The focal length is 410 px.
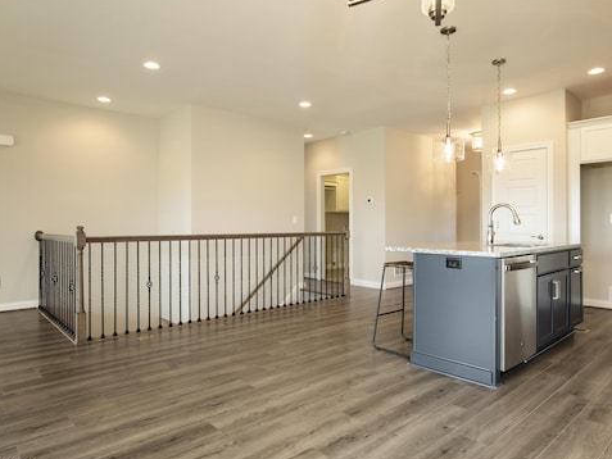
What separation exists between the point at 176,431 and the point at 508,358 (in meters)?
2.27

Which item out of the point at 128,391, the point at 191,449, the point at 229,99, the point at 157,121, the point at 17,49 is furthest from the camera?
the point at 157,121

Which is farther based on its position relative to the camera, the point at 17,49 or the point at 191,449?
the point at 17,49

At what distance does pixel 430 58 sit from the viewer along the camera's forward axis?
4.16m

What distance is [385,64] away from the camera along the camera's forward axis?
4.32 meters

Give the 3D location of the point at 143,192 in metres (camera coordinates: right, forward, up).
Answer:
(-2.53, 6.37, 0.57)

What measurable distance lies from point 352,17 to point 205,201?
340 centimetres

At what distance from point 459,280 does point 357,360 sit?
105 centimetres

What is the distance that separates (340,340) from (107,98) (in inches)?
171

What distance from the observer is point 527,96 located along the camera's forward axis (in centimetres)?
535

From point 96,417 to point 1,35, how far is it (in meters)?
3.35

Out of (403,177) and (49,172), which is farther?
(403,177)

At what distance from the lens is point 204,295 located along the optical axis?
6100mm

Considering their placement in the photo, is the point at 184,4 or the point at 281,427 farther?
the point at 184,4

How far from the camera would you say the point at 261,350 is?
144 inches

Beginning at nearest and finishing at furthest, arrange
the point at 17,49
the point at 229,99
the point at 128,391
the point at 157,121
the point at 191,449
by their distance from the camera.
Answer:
the point at 191,449 → the point at 128,391 → the point at 17,49 → the point at 229,99 → the point at 157,121

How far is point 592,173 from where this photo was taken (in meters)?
5.47

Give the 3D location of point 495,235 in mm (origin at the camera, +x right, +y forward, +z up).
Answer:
(2654, 5767, -77)

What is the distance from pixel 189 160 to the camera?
5.75 m

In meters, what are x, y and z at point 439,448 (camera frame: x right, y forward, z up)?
(0.68, 2.12, -1.11)

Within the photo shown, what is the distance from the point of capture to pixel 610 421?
7.88 ft

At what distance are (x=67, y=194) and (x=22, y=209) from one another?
22.4 inches

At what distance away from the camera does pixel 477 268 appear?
2.95 meters
